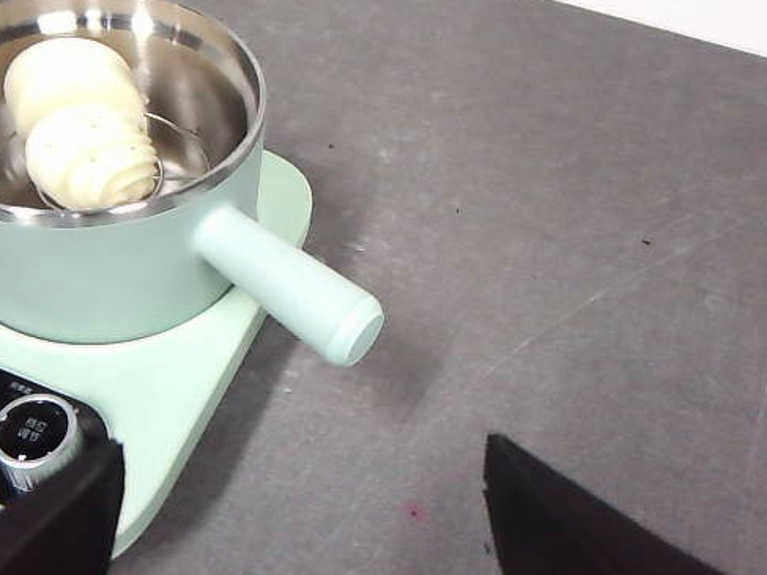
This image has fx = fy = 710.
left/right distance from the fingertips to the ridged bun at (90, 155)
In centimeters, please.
left by 9.2cm

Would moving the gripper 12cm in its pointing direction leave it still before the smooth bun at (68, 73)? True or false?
true

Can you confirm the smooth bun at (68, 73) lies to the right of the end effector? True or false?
false

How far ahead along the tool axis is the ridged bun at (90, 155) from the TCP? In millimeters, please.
about 202mm

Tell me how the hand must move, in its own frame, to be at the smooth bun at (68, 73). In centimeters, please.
left by 11.1cm, then up by 4.6cm, then forward by 24.4cm

